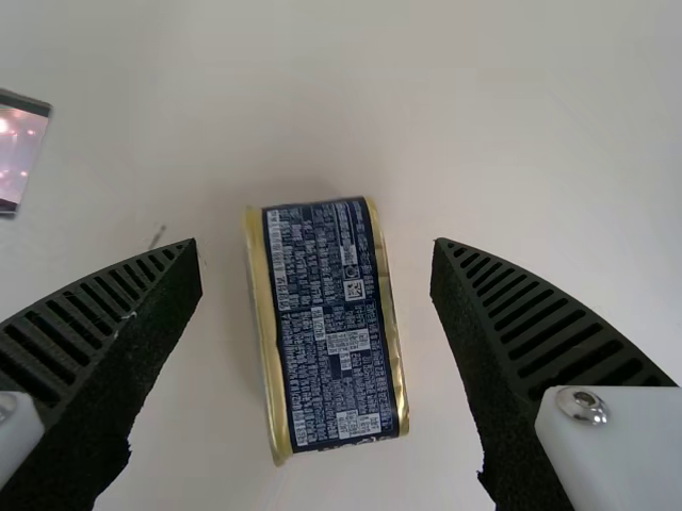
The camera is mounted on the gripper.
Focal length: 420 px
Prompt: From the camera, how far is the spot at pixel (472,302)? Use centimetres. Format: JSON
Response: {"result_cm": 10.0}

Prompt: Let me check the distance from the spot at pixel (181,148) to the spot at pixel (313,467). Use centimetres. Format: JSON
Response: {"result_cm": 17.1}

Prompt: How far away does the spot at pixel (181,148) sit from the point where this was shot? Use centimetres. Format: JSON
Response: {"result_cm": 20.6}

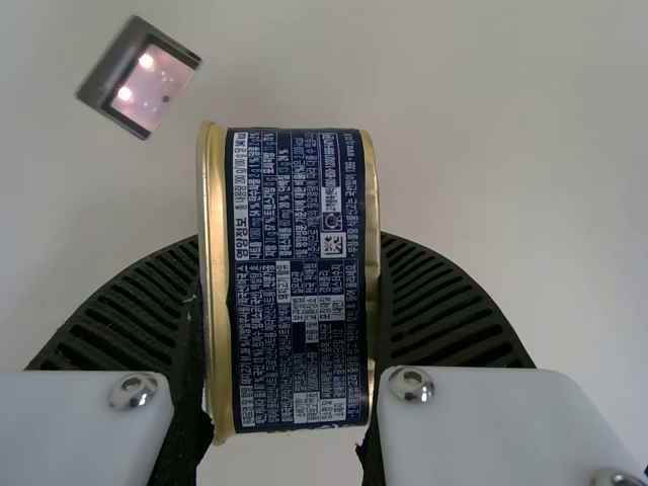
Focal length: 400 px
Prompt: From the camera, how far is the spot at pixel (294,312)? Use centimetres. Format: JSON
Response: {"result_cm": 10.4}

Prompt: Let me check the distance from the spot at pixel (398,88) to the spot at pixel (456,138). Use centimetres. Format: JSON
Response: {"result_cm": 4.8}

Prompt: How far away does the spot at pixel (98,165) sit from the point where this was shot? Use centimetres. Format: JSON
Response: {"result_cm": 22.9}

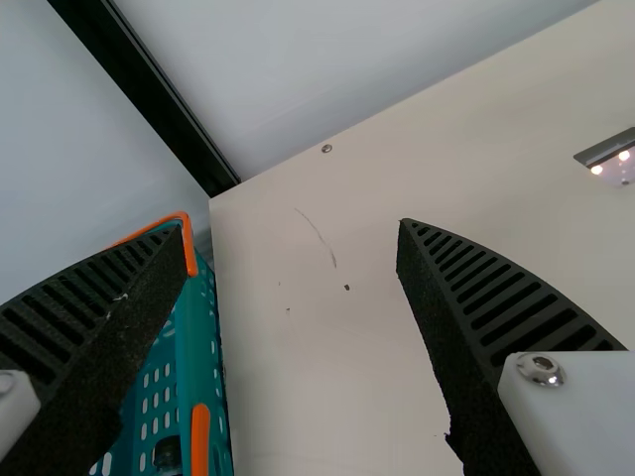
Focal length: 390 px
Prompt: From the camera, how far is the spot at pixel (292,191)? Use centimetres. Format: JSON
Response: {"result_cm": 45.0}

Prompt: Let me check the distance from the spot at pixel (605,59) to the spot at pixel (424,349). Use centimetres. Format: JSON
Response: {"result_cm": 36.6}

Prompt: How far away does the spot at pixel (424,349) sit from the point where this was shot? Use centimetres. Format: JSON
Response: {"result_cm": 28.5}

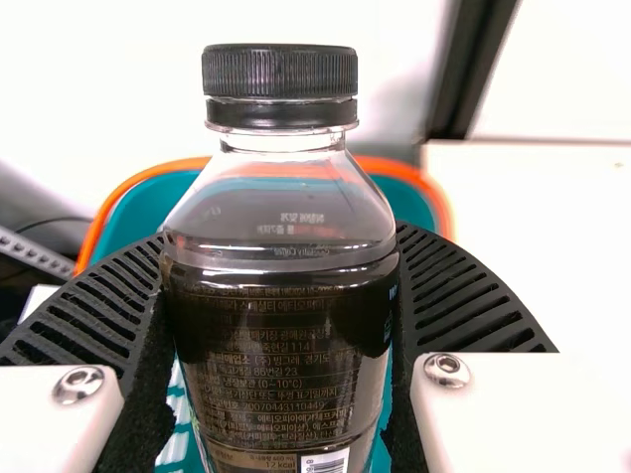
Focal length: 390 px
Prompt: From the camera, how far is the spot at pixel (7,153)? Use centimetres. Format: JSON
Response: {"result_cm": 60.7}

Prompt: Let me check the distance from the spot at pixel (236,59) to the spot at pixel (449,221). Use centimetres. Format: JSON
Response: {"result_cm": 22.1}

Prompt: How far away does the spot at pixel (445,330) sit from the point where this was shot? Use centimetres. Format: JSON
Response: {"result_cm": 8.5}

